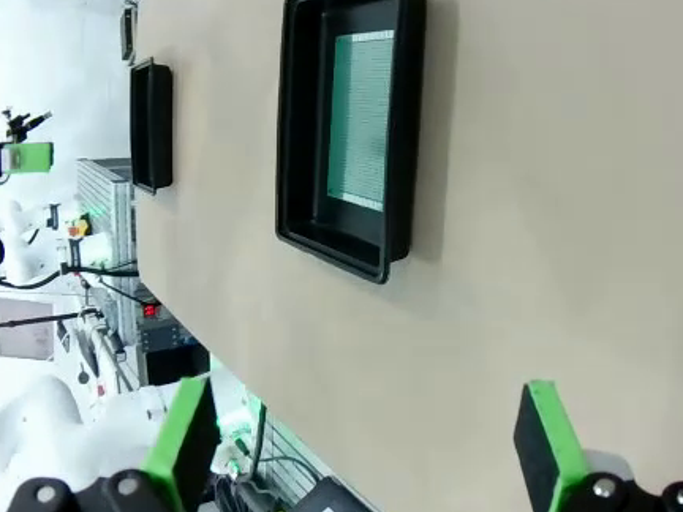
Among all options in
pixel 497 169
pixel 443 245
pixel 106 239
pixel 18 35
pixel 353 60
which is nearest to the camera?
pixel 497 169

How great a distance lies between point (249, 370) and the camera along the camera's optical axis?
59.7 cm

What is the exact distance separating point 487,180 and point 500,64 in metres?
0.06

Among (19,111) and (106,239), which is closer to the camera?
(106,239)

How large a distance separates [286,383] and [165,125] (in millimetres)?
404

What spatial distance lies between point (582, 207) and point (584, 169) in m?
0.02

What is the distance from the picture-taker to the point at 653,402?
22.4 centimetres

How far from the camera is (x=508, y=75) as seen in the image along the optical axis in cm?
27.6

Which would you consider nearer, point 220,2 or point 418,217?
point 418,217

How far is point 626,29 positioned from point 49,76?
3.43 meters

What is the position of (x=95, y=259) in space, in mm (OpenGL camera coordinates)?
(-869, -19, -1871)

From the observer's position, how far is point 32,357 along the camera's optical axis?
2.80m

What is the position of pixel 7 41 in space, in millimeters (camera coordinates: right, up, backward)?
(-1969, 1228, -2738)

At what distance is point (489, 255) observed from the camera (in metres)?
0.30

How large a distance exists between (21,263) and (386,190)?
69.21 inches

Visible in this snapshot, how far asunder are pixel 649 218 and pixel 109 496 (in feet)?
0.74

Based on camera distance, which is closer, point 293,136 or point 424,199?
point 424,199

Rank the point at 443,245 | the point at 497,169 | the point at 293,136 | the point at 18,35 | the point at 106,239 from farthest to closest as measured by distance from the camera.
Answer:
the point at 18,35, the point at 106,239, the point at 293,136, the point at 443,245, the point at 497,169

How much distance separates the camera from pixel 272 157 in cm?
50.0

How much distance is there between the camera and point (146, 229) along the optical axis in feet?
2.99

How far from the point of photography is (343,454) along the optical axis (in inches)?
17.91

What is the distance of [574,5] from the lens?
235mm

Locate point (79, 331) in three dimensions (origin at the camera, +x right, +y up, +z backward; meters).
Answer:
(-1.236, -0.362, -2.467)
